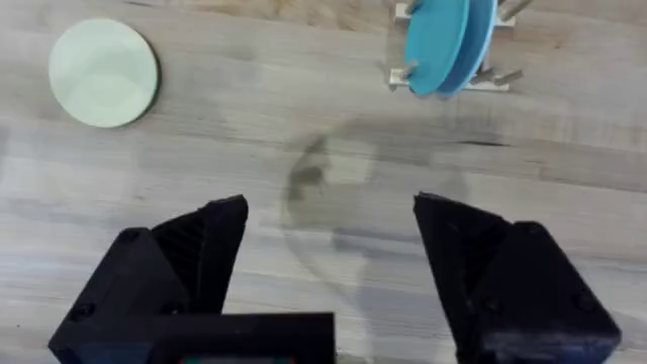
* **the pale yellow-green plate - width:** 12 centimetres
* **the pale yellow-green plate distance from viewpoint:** 40 centimetres
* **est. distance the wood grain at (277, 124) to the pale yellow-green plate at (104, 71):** 20 centimetres
